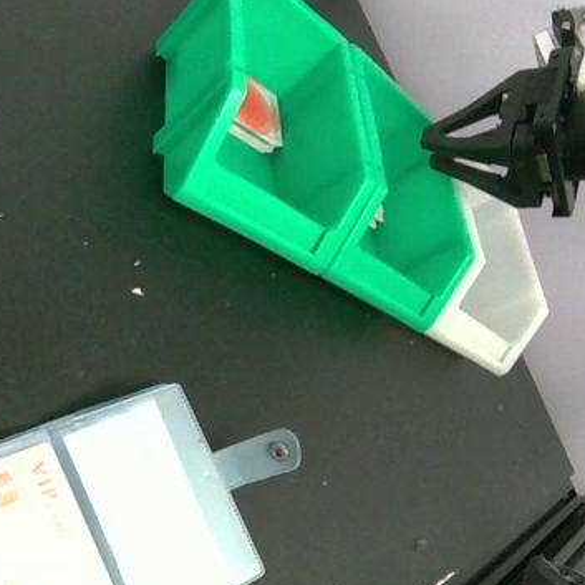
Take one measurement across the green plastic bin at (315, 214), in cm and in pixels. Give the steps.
Physical size ~ 17.9 cm
Opposite edges: (163, 35), (371, 214)
Size in pixels = sqrt((371 - 163)**2 + (214 - 35)**2) = 274 px
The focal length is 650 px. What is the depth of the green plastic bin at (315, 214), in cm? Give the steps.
Depth = focal length * physical size / size in pixels = 650 * 17.9 / 274 = 42.5 cm
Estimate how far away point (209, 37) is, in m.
0.39
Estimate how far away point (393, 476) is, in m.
0.44
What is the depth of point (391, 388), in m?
0.48
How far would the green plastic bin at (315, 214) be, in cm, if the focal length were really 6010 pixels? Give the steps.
Depth = focal length * physical size / size in pixels = 6010 * 17.9 / 274 = 392.6 cm
